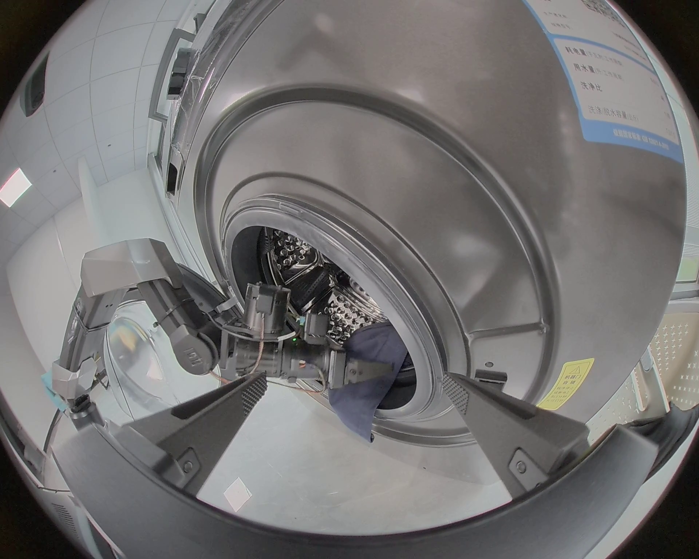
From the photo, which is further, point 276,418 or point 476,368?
point 276,418

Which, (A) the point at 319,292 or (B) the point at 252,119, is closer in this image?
(B) the point at 252,119

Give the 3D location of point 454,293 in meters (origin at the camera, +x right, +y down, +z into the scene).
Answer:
(0.054, 0.008, 0.089)

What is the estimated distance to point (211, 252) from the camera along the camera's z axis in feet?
0.901

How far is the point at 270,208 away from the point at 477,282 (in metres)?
0.137

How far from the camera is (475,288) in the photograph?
0.079m

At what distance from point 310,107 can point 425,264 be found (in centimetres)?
9.6

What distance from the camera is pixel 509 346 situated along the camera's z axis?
3.15 inches

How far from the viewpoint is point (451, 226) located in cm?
7.2

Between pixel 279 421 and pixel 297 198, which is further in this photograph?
pixel 279 421

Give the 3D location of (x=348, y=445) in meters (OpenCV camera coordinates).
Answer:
(-0.002, 0.488, 0.441)

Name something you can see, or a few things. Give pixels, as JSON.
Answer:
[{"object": "cloth", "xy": [364, 397]}]

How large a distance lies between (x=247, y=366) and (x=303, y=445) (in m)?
0.511

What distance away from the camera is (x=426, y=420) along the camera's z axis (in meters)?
0.179

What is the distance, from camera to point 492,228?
0.198 ft

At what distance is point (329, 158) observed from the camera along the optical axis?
86mm

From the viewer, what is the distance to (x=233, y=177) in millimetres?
142

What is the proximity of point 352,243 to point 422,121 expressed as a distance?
0.069m
